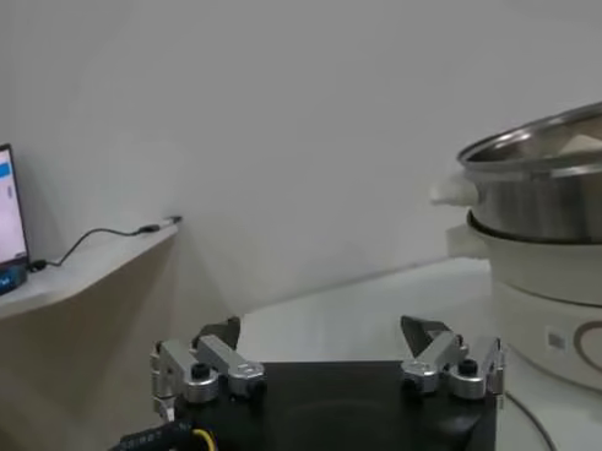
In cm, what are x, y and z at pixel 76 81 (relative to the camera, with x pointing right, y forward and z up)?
(-41.6, 74.3, 26.7)

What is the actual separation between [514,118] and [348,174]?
0.29 meters

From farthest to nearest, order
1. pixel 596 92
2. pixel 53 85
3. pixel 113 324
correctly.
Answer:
pixel 113 324, pixel 53 85, pixel 596 92

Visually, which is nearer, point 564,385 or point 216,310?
point 564,385

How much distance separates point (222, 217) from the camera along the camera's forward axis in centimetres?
77.7

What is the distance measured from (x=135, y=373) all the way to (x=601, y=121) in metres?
0.95

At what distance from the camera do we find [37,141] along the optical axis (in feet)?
2.56

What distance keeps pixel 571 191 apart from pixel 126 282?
78.8cm

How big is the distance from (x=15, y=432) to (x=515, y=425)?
112.2 cm

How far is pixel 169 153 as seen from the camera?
757mm

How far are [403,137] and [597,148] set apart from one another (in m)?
0.44

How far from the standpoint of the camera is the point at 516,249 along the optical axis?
0.36m

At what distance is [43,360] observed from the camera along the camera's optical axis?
35.46 inches

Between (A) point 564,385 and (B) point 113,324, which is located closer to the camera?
(A) point 564,385

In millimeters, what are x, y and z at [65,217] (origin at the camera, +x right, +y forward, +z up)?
(-478, 812, 16)

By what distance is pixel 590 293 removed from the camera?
32.1 centimetres

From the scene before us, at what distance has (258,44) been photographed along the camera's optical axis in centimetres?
69.4

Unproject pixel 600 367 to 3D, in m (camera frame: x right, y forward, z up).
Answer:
(0.248, 0.329, -0.117)

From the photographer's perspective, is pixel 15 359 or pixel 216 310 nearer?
pixel 216 310

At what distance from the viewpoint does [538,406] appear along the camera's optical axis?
35.7 centimetres

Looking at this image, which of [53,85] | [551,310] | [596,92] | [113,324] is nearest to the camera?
[551,310]

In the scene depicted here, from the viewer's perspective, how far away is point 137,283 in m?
0.83

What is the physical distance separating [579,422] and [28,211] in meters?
0.95
